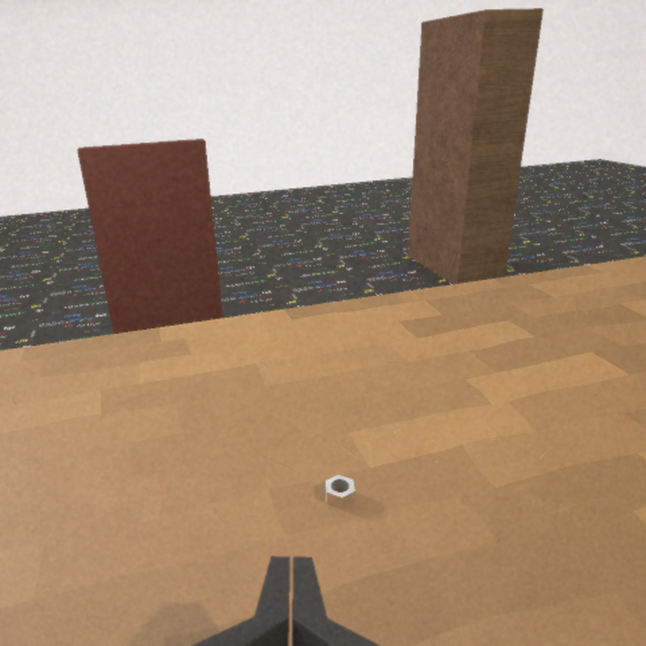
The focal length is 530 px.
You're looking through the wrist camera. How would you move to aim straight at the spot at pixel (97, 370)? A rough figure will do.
Slide 4 inches left and 1 inch up.

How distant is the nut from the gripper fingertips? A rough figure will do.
Roughly 3 inches.

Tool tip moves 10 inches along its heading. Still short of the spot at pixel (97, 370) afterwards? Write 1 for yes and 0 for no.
0

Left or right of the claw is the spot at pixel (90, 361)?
Should be left.

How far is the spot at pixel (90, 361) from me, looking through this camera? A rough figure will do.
Somewhere near 11 inches.

